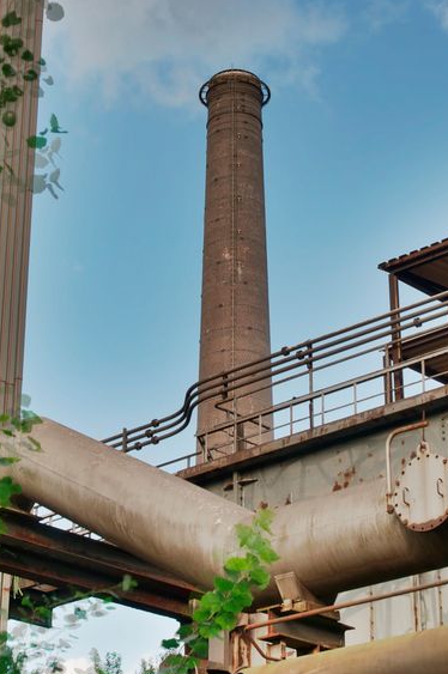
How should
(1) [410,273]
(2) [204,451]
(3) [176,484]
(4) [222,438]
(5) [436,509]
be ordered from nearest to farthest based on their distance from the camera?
(5) [436,509] → (3) [176,484] → (2) [204,451] → (1) [410,273] → (4) [222,438]

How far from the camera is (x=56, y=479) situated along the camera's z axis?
10889 mm

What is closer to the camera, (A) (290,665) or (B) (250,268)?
(A) (290,665)

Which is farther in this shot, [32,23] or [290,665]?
[32,23]

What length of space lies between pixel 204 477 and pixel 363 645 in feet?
31.6

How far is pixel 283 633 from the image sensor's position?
340 inches

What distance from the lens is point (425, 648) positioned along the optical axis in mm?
7600

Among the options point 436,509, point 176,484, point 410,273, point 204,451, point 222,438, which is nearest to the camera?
point 436,509

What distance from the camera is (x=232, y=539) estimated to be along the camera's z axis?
925 centimetres

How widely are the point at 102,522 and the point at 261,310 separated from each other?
62.3 ft

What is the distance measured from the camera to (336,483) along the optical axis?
16.0 m

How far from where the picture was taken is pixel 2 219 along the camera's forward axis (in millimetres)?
18801

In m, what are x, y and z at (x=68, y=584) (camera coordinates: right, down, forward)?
(-1.40, 2.23, 12.08)

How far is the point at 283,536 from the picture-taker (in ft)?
29.5

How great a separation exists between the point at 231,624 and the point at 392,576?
2703 millimetres

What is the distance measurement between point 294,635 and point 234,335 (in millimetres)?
20152

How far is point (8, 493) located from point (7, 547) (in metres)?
6.37

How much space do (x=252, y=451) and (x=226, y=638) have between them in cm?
780

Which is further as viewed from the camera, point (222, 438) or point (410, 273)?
point (222, 438)

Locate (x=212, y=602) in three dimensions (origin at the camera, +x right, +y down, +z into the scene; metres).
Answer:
(-0.05, 1.21, 6.09)

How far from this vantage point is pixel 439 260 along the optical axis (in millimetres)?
21127

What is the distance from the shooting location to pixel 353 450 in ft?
52.3

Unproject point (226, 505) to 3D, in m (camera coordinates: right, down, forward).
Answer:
(0.02, 1.24, 9.81)
